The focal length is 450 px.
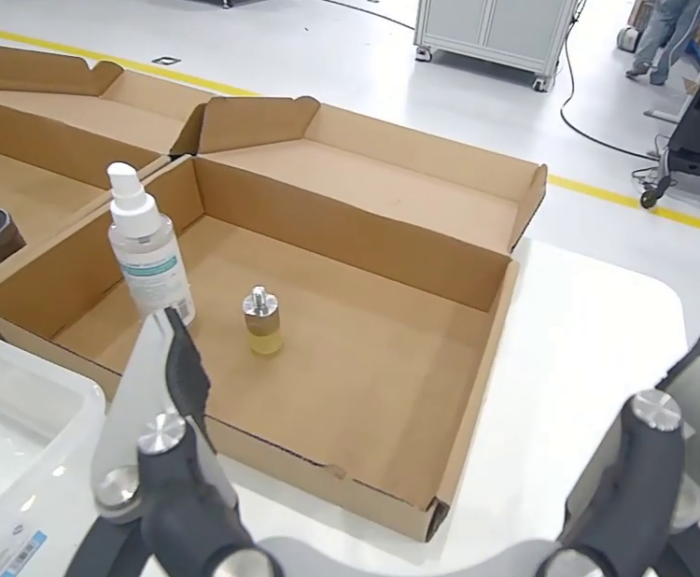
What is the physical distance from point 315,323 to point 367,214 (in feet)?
0.348

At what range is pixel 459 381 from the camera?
35.1 cm

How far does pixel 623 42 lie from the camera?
117.48 inches

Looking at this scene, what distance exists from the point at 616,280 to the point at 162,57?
8.567 feet

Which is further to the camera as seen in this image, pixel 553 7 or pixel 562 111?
pixel 562 111

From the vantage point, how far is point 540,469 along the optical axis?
0.969 feet

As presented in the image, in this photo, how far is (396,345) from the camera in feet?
1.239

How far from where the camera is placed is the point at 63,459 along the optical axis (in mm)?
234

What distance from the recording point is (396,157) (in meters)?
0.584

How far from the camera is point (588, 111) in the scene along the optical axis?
2172 mm

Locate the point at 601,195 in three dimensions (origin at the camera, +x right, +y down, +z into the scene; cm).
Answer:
(96.8, -36.5, 160.0)

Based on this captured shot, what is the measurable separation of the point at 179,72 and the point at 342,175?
219.1 centimetres

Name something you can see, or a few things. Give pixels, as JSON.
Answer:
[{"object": "clear plastic spray bottle", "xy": [147, 253]}]

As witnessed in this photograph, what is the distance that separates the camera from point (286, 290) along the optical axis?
0.422 metres

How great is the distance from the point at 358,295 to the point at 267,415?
13.5 cm

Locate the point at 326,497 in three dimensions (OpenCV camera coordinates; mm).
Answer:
(-15, 127, 280)

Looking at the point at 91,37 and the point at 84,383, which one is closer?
the point at 84,383

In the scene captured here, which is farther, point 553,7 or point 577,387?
point 553,7
